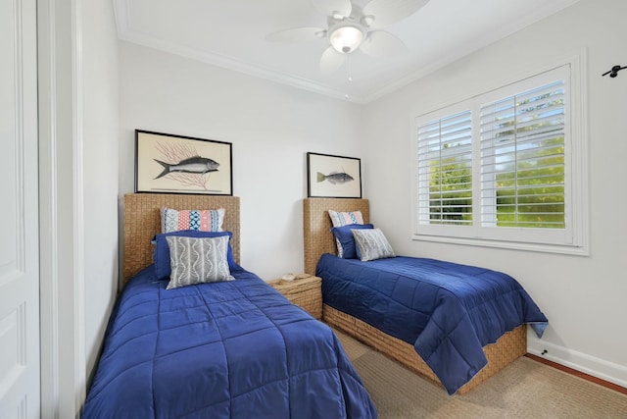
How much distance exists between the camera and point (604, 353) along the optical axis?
6.18 feet

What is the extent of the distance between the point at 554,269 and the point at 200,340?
2.56 metres

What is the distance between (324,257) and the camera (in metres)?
3.11

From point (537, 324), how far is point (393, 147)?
2.26 m

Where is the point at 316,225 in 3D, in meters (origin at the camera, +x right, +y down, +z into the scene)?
(0.04, 0.19, 3.21)

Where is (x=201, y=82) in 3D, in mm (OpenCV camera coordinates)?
(-1102, -1242, 2660)

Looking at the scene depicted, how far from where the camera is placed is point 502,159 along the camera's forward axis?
2.41 meters

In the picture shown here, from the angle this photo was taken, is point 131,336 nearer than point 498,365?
Yes

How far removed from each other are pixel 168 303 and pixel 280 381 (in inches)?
33.0

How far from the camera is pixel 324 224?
3275 millimetres

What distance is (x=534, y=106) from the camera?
7.27 ft

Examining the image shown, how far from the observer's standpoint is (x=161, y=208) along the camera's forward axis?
2352mm

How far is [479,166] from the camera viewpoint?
101 inches

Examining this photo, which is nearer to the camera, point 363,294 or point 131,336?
point 131,336

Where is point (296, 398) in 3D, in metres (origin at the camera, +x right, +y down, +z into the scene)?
(-0.07, 0.78, 1.12)

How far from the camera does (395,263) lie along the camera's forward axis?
8.76 ft

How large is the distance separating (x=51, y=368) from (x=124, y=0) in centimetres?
238

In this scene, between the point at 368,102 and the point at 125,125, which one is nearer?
the point at 125,125

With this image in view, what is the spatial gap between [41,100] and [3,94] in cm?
22

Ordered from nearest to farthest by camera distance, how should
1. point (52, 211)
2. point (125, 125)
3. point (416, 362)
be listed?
point (52, 211)
point (416, 362)
point (125, 125)

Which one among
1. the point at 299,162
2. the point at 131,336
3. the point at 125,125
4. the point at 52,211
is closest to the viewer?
the point at 52,211

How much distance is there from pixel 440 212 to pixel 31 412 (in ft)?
10.2

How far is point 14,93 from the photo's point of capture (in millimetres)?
738
